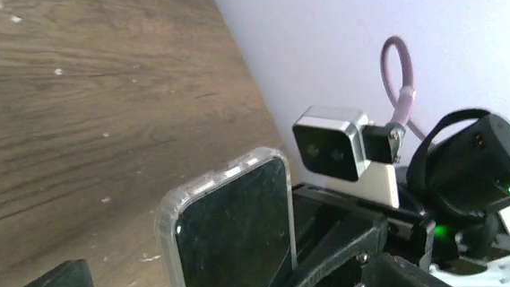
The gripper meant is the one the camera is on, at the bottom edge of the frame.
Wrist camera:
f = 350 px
Lining my fingers up with the phone case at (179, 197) takes a sideways move of 0.8 in to the left.
